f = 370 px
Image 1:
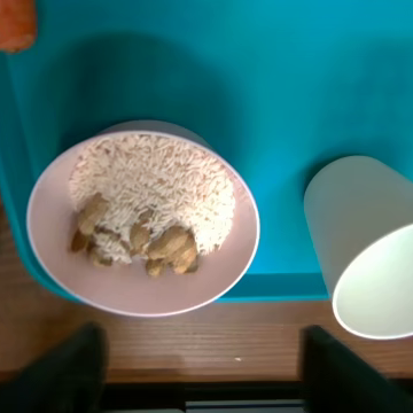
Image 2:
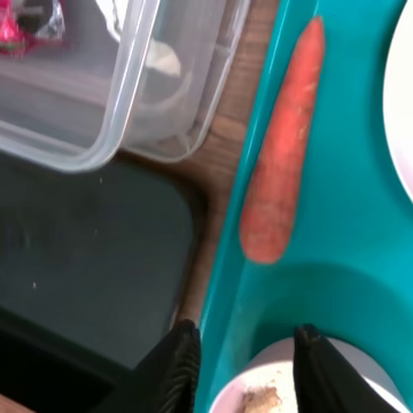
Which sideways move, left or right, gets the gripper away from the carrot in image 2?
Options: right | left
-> left
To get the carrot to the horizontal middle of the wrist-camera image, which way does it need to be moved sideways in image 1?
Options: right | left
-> right
